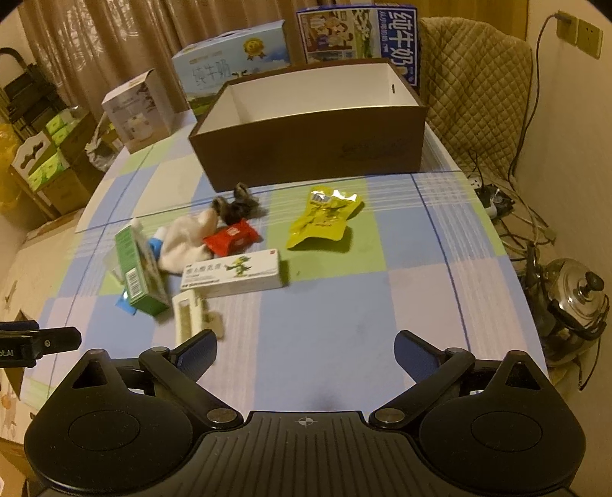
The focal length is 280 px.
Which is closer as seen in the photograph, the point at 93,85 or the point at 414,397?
the point at 414,397

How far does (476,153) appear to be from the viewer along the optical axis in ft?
2.473

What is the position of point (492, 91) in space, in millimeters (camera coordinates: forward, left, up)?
(582, -541, 506)

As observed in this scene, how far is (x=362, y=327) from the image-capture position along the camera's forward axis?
0.930 feet

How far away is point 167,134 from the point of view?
627mm

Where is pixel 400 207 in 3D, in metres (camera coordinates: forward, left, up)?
(0.369, -0.129, 0.079)

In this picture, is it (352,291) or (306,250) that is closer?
(352,291)

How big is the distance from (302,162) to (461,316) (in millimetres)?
296

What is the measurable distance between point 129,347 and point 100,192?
46.7cm

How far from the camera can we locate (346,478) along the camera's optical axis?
39 millimetres

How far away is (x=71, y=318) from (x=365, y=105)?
70.3 centimetres

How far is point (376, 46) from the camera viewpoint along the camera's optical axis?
50.6 centimetres

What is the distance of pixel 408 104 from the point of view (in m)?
0.385

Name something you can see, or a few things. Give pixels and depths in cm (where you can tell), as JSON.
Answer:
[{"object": "padded chair", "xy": [475, 84], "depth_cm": 57.8}, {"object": "open brown box", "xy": [306, 152], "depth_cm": 38.3}, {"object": "steel pot", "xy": [573, 301]}]

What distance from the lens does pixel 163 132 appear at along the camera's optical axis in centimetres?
61.7

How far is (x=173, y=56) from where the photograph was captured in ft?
3.596

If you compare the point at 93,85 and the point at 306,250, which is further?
the point at 93,85

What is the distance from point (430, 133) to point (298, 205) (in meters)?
0.299
